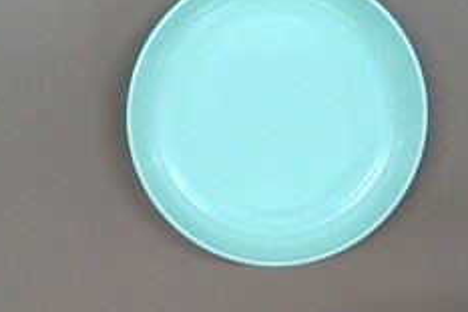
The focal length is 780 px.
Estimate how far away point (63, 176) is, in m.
0.549
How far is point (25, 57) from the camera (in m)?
0.529
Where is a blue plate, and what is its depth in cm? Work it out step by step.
Pixel: (276, 105)
Edge pixels: (127, 114), (426, 114)
Span in pixels = 426 - 127 = 299 px
Real span: about 19.8 cm
Distance = focal length * real span / span in pixels = 780 * 19.8 / 299 = 51.7 cm
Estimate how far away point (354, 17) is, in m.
0.507
